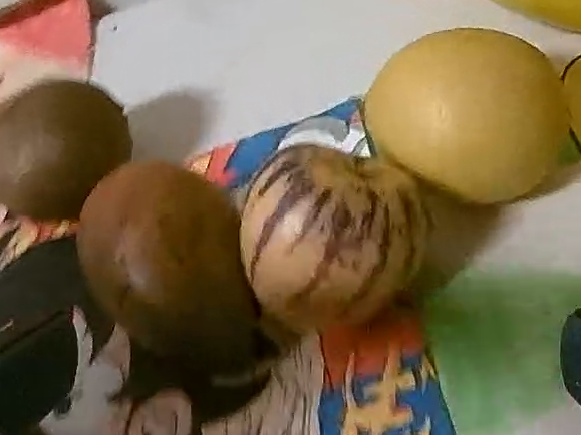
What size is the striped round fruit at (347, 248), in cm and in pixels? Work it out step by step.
Actual size ≈ 4.9 cm
Edge pixels: (242, 222), (420, 266)
Apparent size = √((420 - 242)² + (266 - 222)²) = 183 px
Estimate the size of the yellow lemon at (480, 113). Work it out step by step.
Actual size ≈ 5.8 cm
Edge pixels: (386, 63), (558, 155)
Apparent size = √((558 - 386)² + (155 - 63)²) = 195 px
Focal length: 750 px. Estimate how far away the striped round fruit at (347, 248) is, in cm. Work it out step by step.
Distance from the camera = focal length · actual size / apparent size = 750 · 4.9 / 183 = 20.1 cm
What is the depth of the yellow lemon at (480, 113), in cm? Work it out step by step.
Distance from the camera = focal length · actual size / apparent size = 750 · 5.8 / 195 = 22.3 cm
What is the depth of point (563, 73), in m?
0.268
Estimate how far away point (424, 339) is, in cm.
20.4
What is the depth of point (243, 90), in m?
0.321
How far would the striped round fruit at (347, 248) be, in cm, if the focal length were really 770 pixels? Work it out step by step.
Distance from the camera = focal length · actual size / apparent size = 770 · 4.9 / 183 = 20.6 cm
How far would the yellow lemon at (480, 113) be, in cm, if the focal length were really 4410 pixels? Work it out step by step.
Distance from the camera = focal length · actual size / apparent size = 4410 · 5.8 / 195 = 131.2 cm
